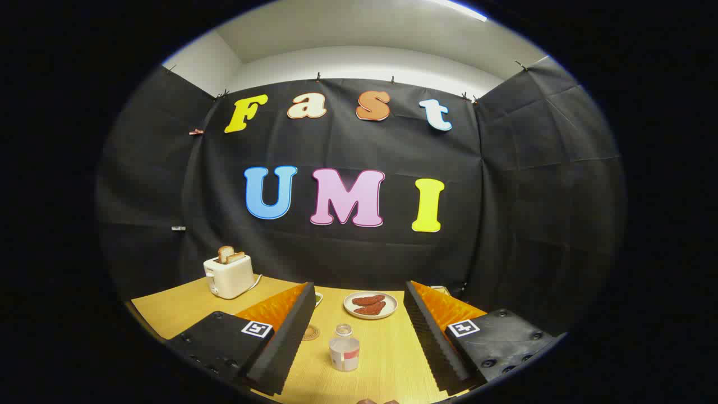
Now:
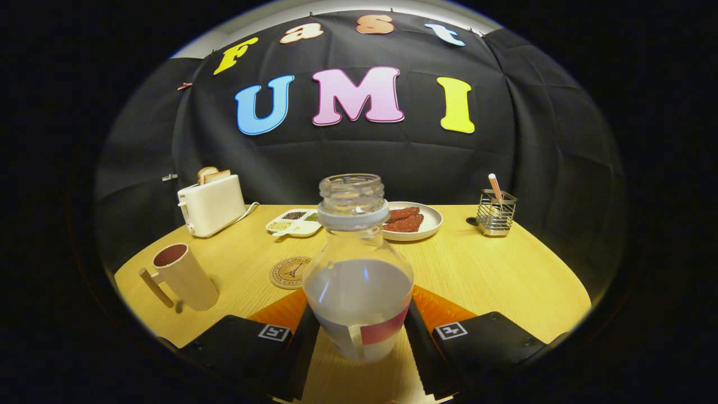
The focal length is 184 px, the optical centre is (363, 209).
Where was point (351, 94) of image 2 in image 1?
[342, 198]
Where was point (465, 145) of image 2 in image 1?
[430, 241]
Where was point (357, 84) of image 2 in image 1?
[348, 189]
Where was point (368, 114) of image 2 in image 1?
[354, 219]
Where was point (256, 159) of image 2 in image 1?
[261, 238]
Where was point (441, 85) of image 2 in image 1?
[417, 187]
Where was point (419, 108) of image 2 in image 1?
[396, 212]
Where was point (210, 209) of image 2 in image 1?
[233, 283]
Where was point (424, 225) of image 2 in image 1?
[384, 310]
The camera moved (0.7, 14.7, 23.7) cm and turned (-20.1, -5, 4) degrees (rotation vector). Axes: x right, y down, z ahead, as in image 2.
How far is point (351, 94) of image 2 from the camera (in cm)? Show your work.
In image 1: (342, 198)
Lens distortion: too large to triangulate
Depth by eye ~ 56.1 cm
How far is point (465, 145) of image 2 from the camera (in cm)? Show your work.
In image 1: (430, 241)
Lens distortion: too large to triangulate
Depth by eye ~ 60.9 cm
